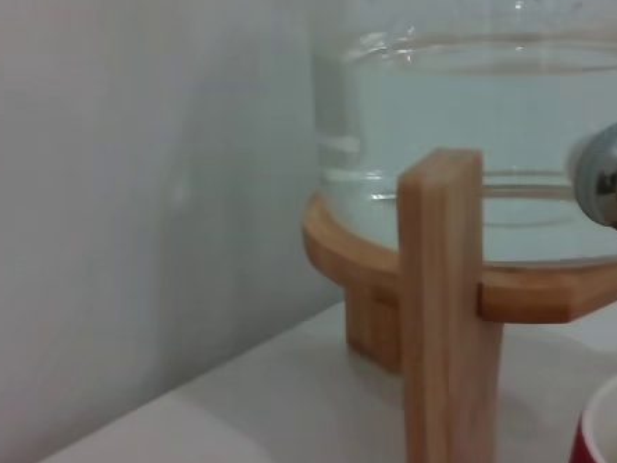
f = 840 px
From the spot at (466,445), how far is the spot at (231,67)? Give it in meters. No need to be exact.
0.21 meters.
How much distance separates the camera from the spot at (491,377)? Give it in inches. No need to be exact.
11 inches.
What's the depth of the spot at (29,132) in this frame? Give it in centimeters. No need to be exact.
33 centimeters.
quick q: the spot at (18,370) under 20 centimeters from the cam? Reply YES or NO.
NO.
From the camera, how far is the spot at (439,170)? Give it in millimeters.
224 millimeters.
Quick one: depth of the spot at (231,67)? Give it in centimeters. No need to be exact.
39 centimeters.
